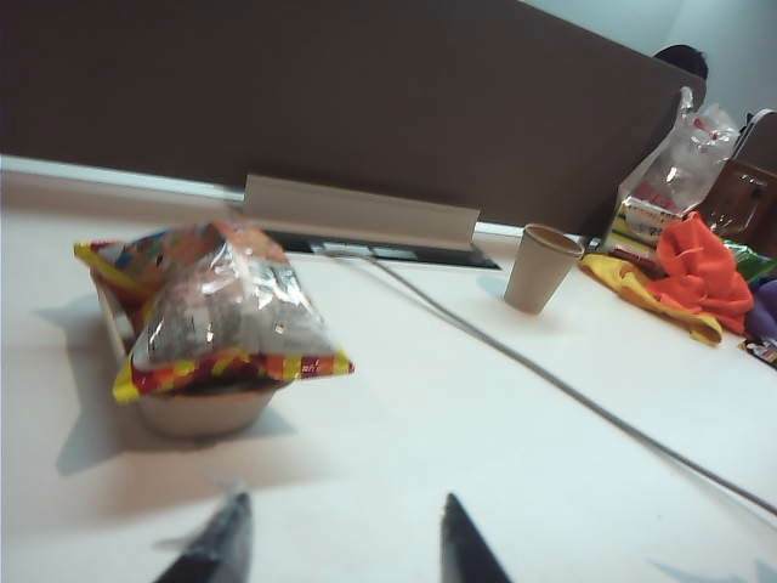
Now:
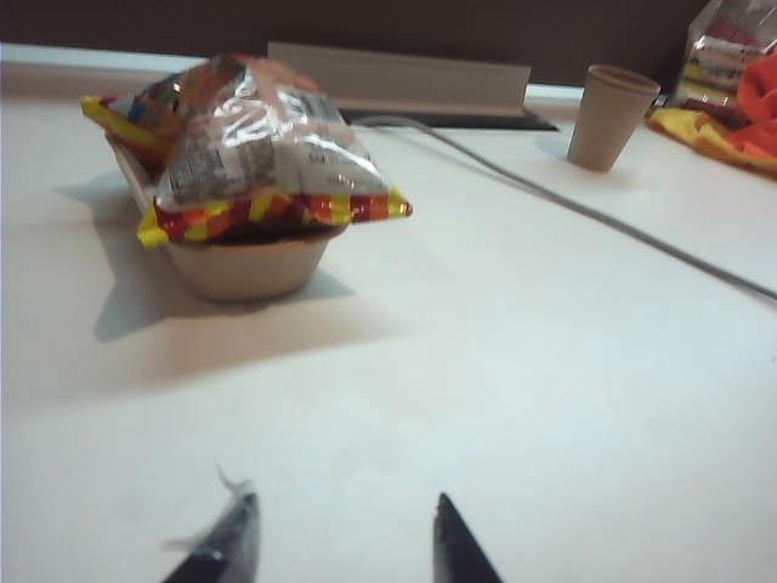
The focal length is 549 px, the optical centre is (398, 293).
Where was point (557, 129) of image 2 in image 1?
[499, 267]
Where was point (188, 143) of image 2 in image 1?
[168, 309]
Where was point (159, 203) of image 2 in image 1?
[135, 362]
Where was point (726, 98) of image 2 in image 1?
[647, 252]
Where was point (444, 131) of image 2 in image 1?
[396, 265]
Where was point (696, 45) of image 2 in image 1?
[624, 203]
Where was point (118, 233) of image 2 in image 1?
[88, 360]
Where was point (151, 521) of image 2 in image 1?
out of view
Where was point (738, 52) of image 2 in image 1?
[659, 214]
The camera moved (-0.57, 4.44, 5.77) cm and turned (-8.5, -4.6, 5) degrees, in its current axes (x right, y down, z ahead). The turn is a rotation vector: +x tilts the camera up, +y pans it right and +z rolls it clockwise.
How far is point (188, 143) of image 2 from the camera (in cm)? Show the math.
Match in image 1: (168, 309)
Lens distortion: small
Corrected for the turn = (168, 309) rotated by (8.5, 4.6, -5) degrees = (216, 246)
Shift in y = 246 - 143 = 103 px
Pixels from centre = 246 - 293 = -47 px
Depth = (focal length * move down - pixels from centre * move ahead) / shift = (549 * 4.44 - (-47) * 5.77) / 103 = (2437.56 - (-271.19)) / 103 = 2708.75 / 103 = 26.3 cm
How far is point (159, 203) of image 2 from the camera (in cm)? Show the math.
Match in image 1: (135, 362)
Lens distortion: small
Corrected for the turn = (135, 362) rotated by (8.5, 4.6, -5) degrees = (193, 299)
Shift in y = 299 - 203 = 96 px
Pixels from centre = 299 - 293 = 6 px
Depth = (focal length * move down - pixels from centre * move ahead) / shift = (549 * 4.44 - 6 * 5.77) / 96 = (2437.56 - 34.62) / 96 = 2402.94 / 96 = 25.0 cm
